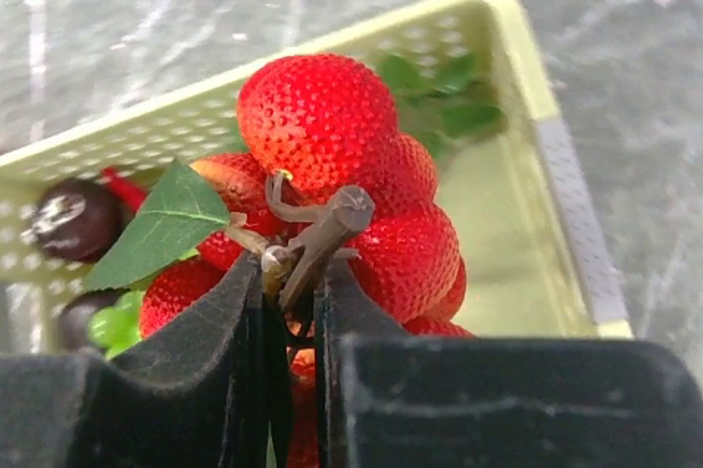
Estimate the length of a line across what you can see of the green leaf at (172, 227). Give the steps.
True size ~ 2.9 cm
Edges: (131, 282), (207, 183)
Size in the image = sqrt((207 - 131)**2 + (282 - 183)**2) = 125 px
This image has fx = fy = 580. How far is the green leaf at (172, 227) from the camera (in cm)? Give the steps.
Distance = focal length * true size / size in the image = 580 * 2.9 / 125 = 13.5 cm
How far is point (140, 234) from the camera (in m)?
0.138
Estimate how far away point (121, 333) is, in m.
0.278
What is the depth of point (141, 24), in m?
0.395
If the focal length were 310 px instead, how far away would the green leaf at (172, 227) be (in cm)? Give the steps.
Distance = focal length * true size / size in the image = 310 * 2.9 / 125 = 7.2 cm
